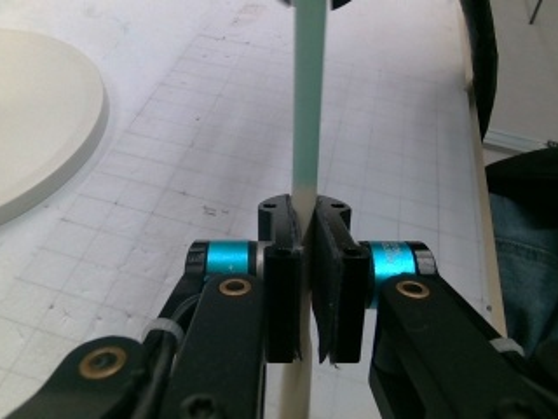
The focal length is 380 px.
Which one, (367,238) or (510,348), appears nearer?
(510,348)

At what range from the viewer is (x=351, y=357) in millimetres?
85

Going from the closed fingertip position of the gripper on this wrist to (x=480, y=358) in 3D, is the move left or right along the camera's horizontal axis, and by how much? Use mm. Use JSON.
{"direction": "right", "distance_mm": 24}

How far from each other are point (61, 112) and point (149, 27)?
14.1 centimetres

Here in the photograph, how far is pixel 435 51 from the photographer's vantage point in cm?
35.7

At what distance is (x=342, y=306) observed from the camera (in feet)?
0.27

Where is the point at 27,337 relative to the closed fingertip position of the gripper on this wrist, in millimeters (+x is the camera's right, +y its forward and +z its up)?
(-123, 58, -53)

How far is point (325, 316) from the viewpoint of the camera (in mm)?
88

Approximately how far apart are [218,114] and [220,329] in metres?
0.24

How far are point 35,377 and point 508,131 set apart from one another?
1391mm

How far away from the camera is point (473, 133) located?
0.29 metres

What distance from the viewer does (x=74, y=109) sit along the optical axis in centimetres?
25.3

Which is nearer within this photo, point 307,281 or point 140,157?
point 307,281

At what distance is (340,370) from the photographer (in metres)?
0.18

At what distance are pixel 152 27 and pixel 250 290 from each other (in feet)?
1.14

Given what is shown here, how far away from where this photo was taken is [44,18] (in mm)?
338

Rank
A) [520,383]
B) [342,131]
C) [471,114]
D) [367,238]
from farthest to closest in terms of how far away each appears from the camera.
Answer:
1. [471,114]
2. [342,131]
3. [367,238]
4. [520,383]

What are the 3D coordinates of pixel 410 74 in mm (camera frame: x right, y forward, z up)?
(114, 331, 117)

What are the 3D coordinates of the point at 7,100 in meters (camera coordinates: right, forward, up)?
(-0.187, 0.251, 0.075)

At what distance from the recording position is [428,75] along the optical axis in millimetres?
332

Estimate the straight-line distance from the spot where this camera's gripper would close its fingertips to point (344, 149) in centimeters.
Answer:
16.6

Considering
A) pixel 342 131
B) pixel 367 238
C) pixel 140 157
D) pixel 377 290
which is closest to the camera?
pixel 377 290

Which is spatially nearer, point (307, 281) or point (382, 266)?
point (382, 266)

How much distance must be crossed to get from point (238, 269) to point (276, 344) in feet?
0.06

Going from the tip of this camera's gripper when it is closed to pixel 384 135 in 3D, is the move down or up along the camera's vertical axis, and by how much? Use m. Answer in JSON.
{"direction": "up", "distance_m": 0.062}

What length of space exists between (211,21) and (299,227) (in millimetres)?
321

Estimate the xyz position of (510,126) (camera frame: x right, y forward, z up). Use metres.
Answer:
(0.746, 1.247, 0.268)
